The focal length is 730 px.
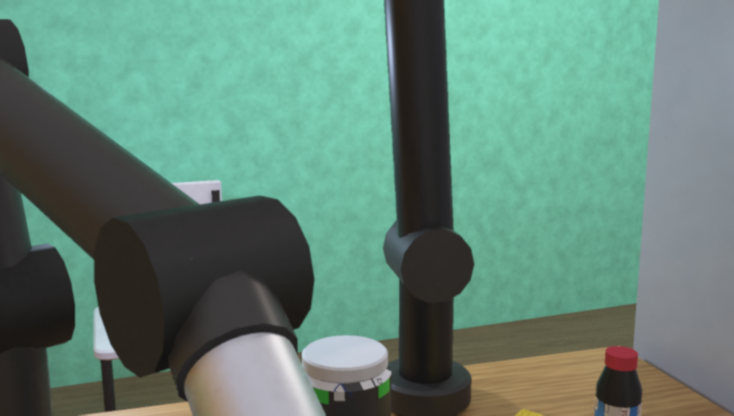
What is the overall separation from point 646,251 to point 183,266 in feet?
2.537

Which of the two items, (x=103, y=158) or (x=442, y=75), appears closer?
(x=103, y=158)

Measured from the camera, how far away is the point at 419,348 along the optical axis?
0.817 metres

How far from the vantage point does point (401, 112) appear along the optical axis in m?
0.768

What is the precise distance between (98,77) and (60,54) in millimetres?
149

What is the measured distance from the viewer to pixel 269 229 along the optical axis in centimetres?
44.7

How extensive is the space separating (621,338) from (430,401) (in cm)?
274.9

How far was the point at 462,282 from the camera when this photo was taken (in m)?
0.793

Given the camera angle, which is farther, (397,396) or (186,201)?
(397,396)

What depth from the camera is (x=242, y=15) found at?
2.815m

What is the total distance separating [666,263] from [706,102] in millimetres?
220

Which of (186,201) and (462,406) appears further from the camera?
(462,406)

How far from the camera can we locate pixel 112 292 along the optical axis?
439 mm

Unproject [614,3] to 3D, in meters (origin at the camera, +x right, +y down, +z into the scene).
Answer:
(1.150, -0.949, 3.386)

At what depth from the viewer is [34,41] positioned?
258.3 cm

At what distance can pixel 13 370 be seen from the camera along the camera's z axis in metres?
0.630

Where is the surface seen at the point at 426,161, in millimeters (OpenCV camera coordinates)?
(63, -49, 772)

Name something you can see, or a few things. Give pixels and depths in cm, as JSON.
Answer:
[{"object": "jar", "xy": [350, 375], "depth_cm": 63.2}]
